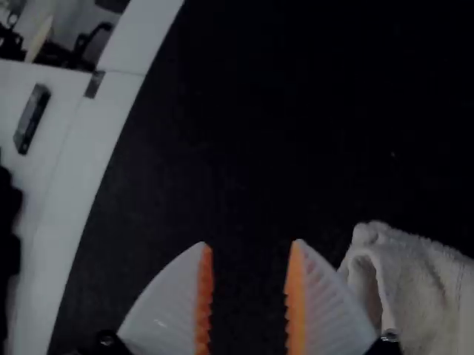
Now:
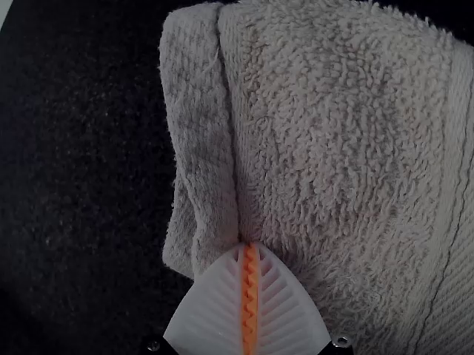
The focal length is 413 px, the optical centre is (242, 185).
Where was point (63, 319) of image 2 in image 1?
out of view
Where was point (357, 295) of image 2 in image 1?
out of view
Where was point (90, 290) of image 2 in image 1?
out of view
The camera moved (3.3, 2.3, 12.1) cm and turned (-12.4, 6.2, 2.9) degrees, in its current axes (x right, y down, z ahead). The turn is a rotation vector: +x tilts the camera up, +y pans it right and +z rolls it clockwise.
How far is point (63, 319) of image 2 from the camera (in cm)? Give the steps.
In image 1: out of view, so can't triangulate
Depth ≈ 20.6 cm
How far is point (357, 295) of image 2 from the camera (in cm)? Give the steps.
In image 1: out of view, so can't triangulate
Depth ≈ 12.7 cm
